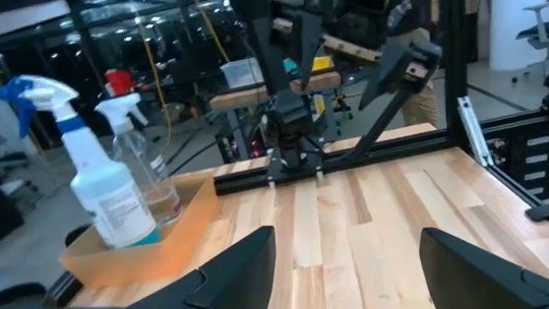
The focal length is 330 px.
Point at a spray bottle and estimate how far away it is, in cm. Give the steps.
Position in the image: (135, 150)
Endpoints: (115, 97), (165, 224)
Apparent size = √((165 − 115)² + (224 − 97)²) = 136 px
True size ≈ 25.2 cm
Distance = focal length × true size ÷ apparent size = 330 × 25.2 ÷ 136 = 61.1 cm
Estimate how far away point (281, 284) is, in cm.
45.3
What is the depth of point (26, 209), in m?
3.440
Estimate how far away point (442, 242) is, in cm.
9.1
